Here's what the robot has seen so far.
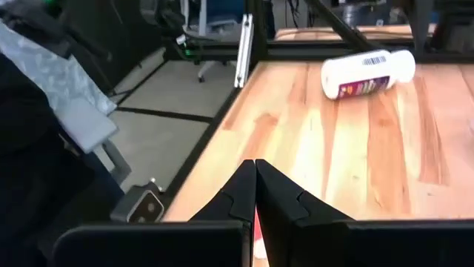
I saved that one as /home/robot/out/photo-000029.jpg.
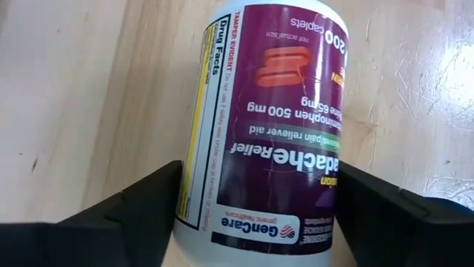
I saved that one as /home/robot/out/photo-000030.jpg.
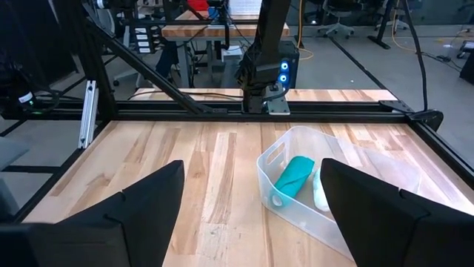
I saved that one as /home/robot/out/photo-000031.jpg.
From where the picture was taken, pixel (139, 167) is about 46 centimetres away.
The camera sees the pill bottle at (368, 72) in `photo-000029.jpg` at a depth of 37 centimetres.
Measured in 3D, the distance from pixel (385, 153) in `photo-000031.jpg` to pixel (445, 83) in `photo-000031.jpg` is 318 centimetres.
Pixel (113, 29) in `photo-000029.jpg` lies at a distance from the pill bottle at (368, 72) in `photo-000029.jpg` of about 270 centimetres.
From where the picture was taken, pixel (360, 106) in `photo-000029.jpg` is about 39 centimetres away.
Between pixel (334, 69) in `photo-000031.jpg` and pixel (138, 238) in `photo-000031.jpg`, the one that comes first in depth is pixel (138, 238) in `photo-000031.jpg`.
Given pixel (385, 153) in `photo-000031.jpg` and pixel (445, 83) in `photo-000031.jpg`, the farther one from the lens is pixel (445, 83) in `photo-000031.jpg`.
